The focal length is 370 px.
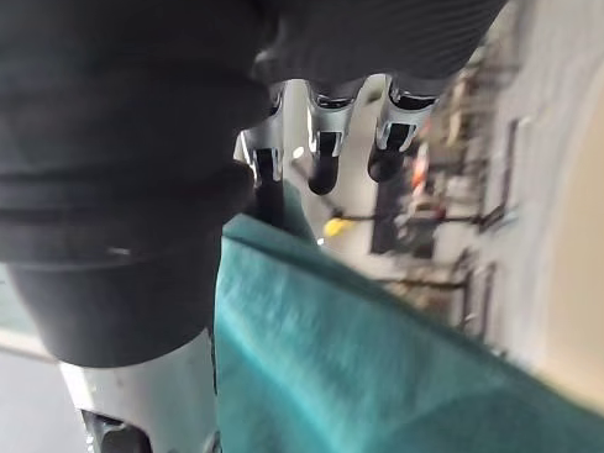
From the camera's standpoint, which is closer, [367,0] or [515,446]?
[367,0]

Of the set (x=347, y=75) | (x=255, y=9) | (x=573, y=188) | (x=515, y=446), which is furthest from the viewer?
(x=573, y=188)

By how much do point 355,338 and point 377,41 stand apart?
93 mm

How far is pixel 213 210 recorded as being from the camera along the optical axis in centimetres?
7.2

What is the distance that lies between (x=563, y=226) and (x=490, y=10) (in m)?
0.368

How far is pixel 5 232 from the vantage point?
1.94 inches

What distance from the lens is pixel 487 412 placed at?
126 millimetres

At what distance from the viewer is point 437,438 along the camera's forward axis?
5.12 inches

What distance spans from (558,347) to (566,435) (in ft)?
0.999

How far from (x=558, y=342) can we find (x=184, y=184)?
428mm

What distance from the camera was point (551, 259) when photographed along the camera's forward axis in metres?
0.390

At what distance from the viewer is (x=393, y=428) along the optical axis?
13.0 cm

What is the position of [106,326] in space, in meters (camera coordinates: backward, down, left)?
(-0.068, 0.019, 0.038)

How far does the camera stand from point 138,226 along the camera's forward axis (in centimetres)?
6.5

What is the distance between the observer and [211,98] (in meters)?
0.058

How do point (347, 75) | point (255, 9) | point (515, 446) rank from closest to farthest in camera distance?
point (255, 9) < point (347, 75) < point (515, 446)

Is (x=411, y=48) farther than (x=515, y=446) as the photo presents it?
No

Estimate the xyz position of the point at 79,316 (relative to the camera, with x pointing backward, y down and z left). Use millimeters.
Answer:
(-64, 16, 40)

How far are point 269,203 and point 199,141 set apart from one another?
0.082m

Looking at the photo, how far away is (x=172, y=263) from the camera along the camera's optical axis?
0.074 metres

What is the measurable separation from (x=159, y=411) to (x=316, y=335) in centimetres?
6.4

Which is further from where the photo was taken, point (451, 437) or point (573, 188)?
point (573, 188)

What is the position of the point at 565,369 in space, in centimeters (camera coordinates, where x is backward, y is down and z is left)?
(-37.0, 13.8, -25.0)
